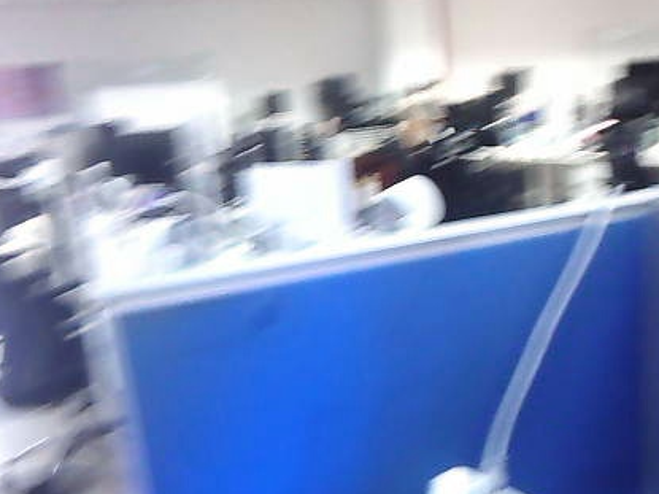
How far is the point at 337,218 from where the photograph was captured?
267.5cm

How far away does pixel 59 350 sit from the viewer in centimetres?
276.5

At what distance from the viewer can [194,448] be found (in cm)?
66.4

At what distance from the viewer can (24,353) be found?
2758mm

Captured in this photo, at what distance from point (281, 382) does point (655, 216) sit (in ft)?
1.506

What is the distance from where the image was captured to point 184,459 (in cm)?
66.3

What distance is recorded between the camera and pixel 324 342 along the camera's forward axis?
2.264 feet

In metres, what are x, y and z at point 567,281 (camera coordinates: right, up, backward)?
(0.260, -0.038, -0.770)

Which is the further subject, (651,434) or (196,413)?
(651,434)

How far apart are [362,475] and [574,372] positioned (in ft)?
0.882

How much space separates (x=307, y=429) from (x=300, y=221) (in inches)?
80.90

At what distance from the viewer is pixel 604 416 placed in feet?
2.670

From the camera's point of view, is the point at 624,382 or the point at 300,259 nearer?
the point at 300,259

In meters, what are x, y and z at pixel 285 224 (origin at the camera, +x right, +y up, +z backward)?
(-0.165, 0.082, -2.756)

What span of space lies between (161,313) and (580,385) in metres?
0.469

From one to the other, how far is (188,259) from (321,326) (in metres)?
1.987

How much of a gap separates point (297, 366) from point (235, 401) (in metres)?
0.065

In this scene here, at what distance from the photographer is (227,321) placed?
65.9 centimetres

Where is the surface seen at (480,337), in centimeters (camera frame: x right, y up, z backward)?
(15.8, -9.5, -74.5)

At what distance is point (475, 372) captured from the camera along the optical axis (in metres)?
0.749

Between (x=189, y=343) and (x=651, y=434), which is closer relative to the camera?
(x=189, y=343)
